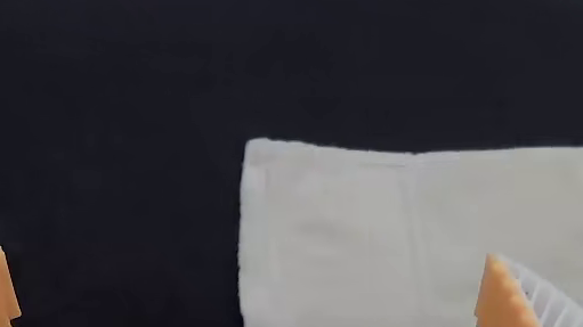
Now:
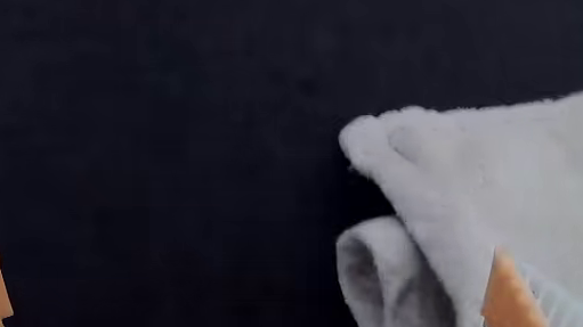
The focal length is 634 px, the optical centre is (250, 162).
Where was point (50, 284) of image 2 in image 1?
out of view
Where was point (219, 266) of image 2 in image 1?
out of view
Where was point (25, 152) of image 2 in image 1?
out of view
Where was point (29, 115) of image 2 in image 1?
out of view
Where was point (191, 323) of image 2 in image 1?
out of view
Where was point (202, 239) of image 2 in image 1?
out of view
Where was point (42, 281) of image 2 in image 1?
out of view
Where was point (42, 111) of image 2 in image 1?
out of view
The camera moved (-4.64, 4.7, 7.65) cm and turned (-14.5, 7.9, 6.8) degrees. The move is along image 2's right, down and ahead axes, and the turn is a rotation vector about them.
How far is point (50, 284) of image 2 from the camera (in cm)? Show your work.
In image 1: out of view, so can't triangulate
Depth ≈ 15.8 cm
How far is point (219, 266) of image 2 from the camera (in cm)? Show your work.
In image 1: out of view, so can't triangulate
Depth ≈ 16.9 cm
